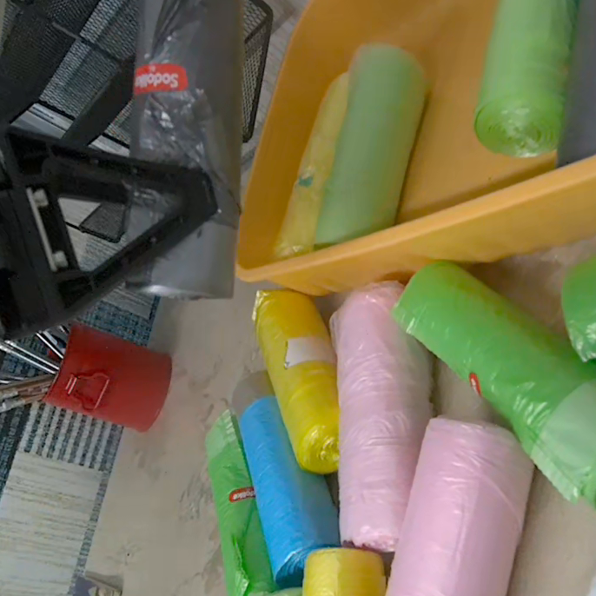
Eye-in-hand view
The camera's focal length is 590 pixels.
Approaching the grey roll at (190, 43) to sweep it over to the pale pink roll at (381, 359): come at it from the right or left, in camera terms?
left

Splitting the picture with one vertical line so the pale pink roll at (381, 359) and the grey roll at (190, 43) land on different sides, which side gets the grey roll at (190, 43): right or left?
left

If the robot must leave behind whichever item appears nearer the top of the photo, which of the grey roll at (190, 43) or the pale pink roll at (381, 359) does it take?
the pale pink roll

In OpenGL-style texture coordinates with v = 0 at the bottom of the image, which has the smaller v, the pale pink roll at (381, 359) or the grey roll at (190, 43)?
the pale pink roll

